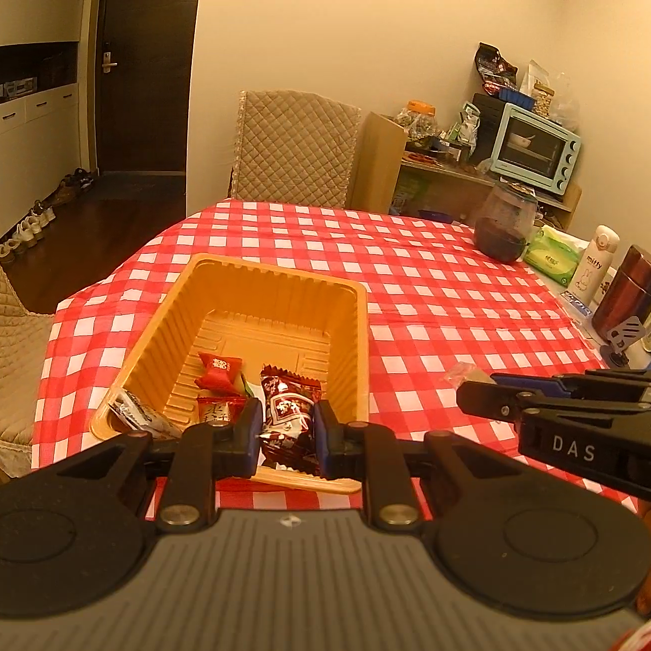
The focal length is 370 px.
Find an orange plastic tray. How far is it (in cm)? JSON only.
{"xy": [303, 322], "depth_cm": 47.0}
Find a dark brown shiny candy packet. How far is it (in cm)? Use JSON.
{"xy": [289, 443], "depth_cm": 13.5}
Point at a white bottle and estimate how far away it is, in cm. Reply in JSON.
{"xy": [598, 256], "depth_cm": 57.0}
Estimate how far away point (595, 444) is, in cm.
9.3
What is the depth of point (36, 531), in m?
0.046
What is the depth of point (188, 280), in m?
0.413
